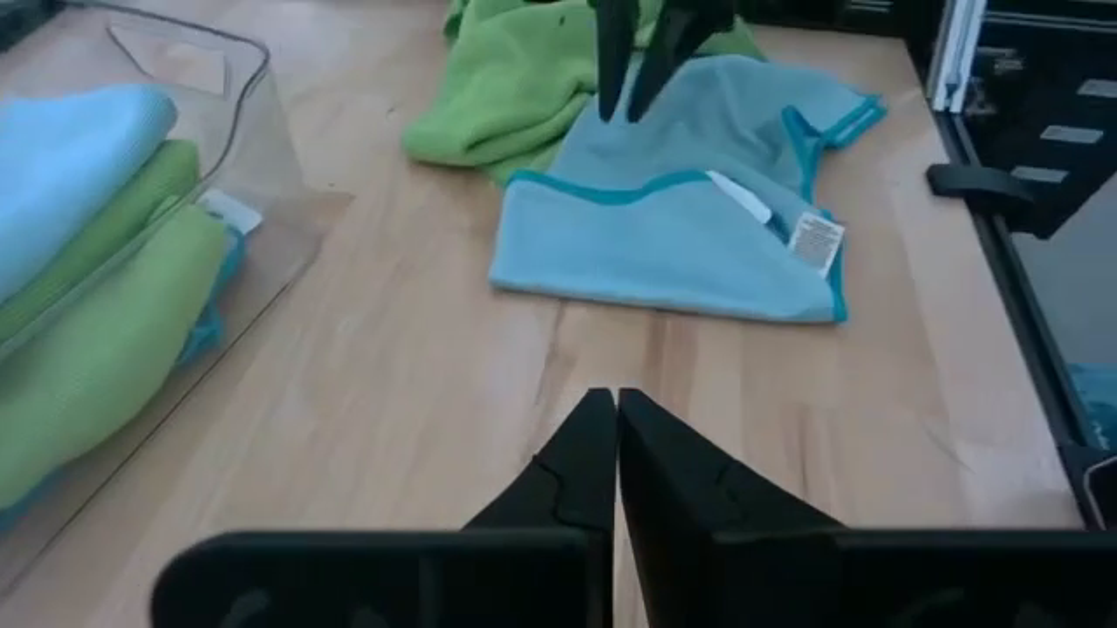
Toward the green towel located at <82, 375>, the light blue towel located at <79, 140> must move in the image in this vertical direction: down.
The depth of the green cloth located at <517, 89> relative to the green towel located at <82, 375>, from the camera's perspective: farther.
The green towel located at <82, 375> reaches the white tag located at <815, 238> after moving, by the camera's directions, 324 millimeters right, 66 millimeters up and 79 millimeters forward.
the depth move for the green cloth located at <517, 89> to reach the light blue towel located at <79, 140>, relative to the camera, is closer
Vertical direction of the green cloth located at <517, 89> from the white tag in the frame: up
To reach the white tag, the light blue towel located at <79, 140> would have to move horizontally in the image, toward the right.
